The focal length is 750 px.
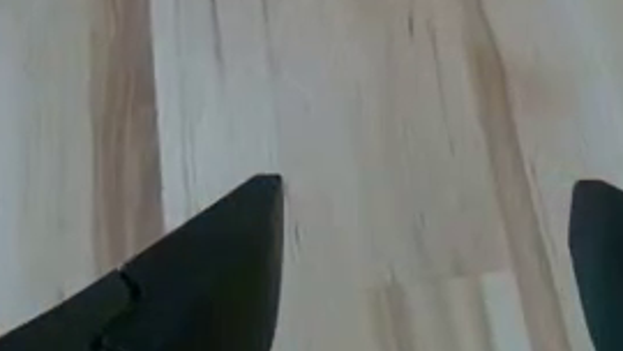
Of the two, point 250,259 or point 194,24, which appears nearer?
point 250,259

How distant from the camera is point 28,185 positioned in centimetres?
18.7

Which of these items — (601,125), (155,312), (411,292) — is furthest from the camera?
(601,125)

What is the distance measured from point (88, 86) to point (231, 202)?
113mm

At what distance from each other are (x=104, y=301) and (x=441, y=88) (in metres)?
0.152

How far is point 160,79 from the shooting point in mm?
199

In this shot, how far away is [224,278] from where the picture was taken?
7.6 cm

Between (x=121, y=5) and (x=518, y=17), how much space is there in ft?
0.377

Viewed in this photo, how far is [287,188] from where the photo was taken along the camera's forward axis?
0.195 m

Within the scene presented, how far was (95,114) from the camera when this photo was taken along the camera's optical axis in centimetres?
19.4

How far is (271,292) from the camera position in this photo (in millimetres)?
96

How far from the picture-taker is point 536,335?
0.192 meters

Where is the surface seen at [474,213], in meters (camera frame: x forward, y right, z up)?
(0.199, 0.044, -0.010)

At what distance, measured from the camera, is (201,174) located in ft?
0.634

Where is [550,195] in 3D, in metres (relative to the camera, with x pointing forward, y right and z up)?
(0.203, 0.066, -0.005)

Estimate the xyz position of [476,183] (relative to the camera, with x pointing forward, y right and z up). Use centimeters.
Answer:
(20.1, 4.5, -0.2)

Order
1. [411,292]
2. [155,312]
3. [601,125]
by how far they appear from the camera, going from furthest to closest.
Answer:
[601,125]
[411,292]
[155,312]

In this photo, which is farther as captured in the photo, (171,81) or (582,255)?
(171,81)

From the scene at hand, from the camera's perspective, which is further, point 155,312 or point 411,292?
point 411,292

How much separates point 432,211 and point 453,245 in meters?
0.010

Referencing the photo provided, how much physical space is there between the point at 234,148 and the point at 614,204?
119 millimetres

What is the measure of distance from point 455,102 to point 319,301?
6.7cm

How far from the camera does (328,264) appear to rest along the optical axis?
0.625 feet
